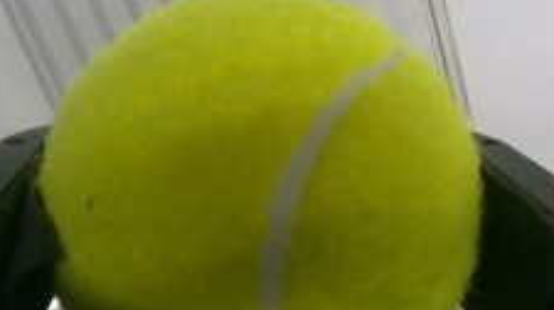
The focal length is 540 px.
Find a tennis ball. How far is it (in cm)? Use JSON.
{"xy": [259, 178], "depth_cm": 7.3}
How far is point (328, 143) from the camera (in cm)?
7.3
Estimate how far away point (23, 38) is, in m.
0.16
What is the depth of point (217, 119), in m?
0.07
